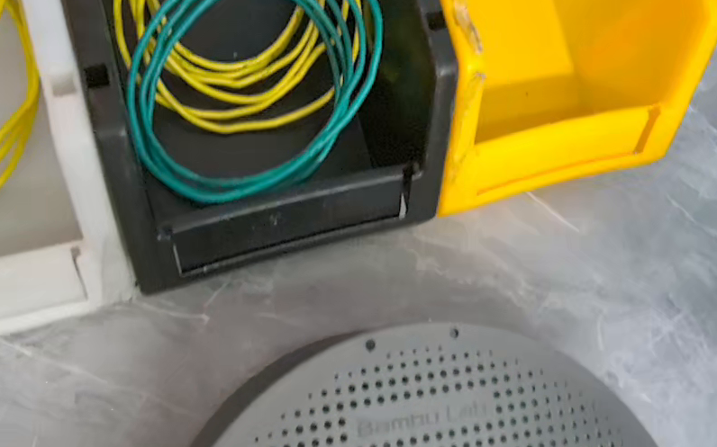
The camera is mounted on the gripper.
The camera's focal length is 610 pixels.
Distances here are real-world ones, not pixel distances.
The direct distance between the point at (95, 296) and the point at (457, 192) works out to 141 millimeters.
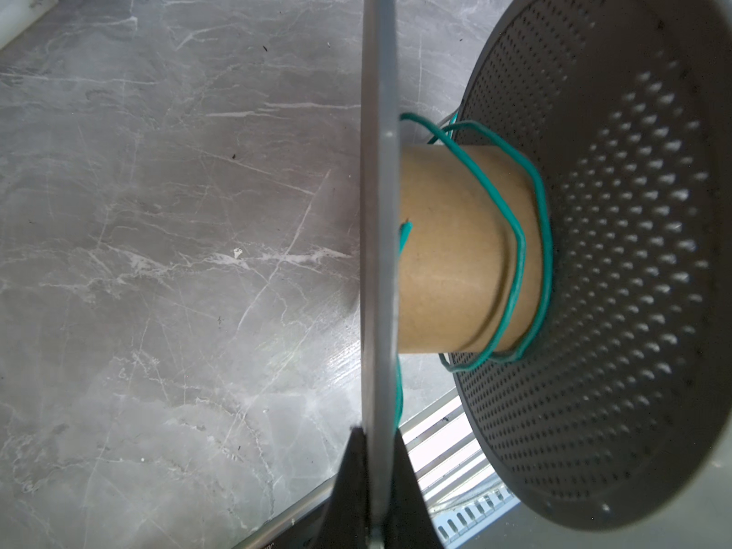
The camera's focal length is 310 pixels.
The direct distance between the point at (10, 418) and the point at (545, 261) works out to 379 millimeters.
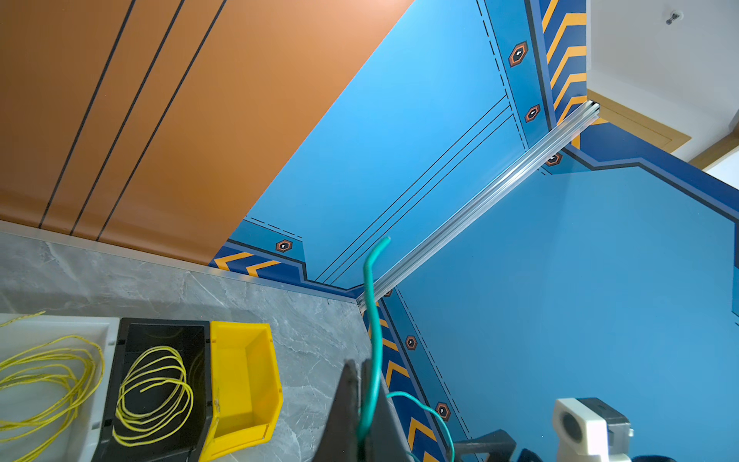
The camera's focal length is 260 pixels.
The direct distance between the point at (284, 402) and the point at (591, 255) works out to 803 millimeters.
